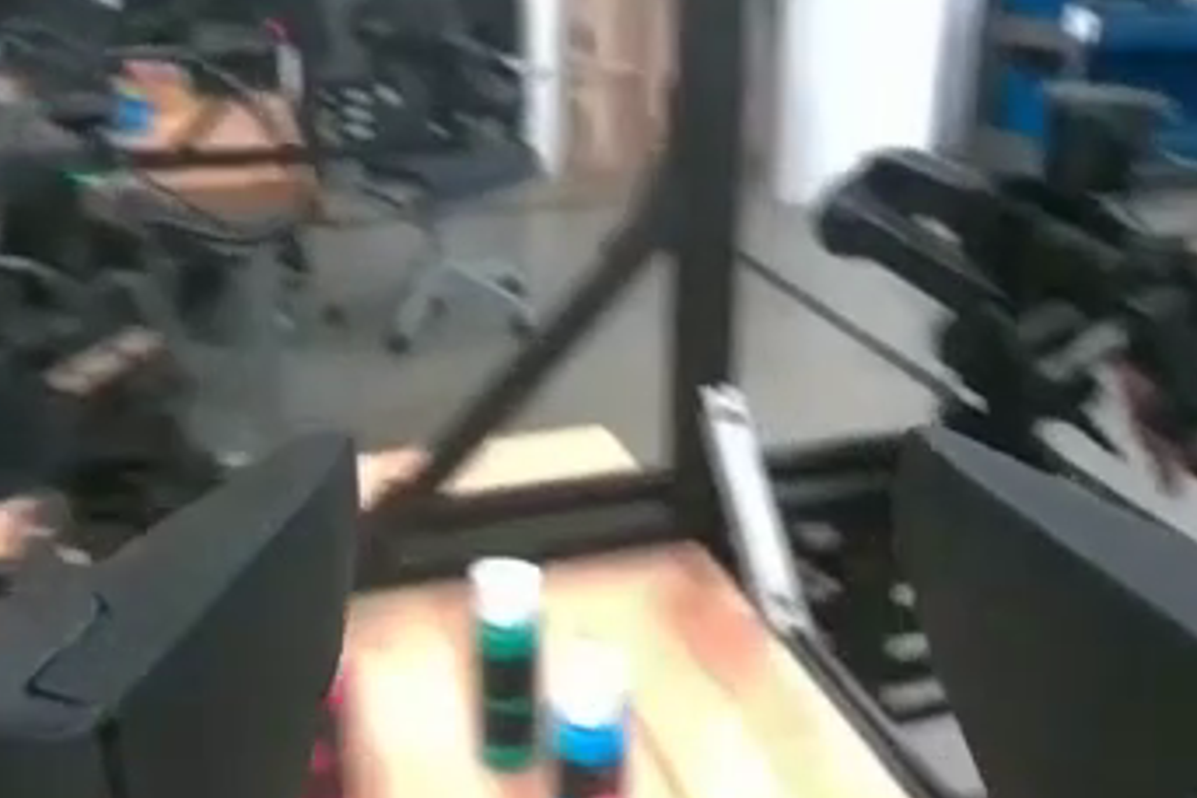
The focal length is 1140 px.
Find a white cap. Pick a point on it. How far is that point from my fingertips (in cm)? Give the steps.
Where the fingertips would meet: at (651, 479), depth ≈ 11.0 cm
White cap: at (589, 684), depth ≈ 45.7 cm
Forward = object depth − fingertip depth = 45.7 − 11.0 = 34.7 cm
Right of the fingertips ≈ 0.8 cm
Down from the fingertips ≈ 14.4 cm
Total distance = √(forward² + right² + down²) = √(34.7² + 0.8² + 14.4²) = 37.6 cm
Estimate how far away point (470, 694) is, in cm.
60.0
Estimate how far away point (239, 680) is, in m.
0.07
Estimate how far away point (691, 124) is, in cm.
65.8
